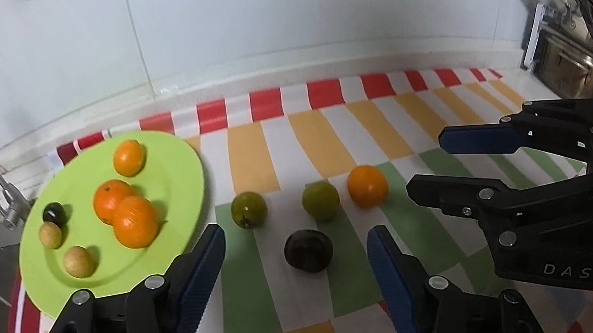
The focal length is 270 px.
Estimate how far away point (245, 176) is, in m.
0.239
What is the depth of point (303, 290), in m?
0.158
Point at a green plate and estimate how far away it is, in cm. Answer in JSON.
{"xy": [169, 179], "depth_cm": 22.5}
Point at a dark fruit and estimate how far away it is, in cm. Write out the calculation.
Location: (307, 249)
Edge pixels: (285, 244), (332, 256)
Size in the image = √((332 − 285)² + (256 − 244)²) = 49 px
Physical size ≈ 3.0 cm
Distance from the camera = focal length × physical size / size in the image = 270 × 3.0 / 49 = 16.5 cm
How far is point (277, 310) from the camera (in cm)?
14.9
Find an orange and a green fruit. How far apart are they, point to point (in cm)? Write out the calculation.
Orange: pixel (369, 189), depth ≈ 19.1 cm
Green fruit: pixel (248, 209), depth ≈ 18.4 cm
Difference across the image ≈ 8.6 cm
Depth difference = 19.1 − 18.4 = 0.7 cm
Distance = √(difference across the image² + depth difference²) = √(8.6² + 0.7²) = 8.6 cm
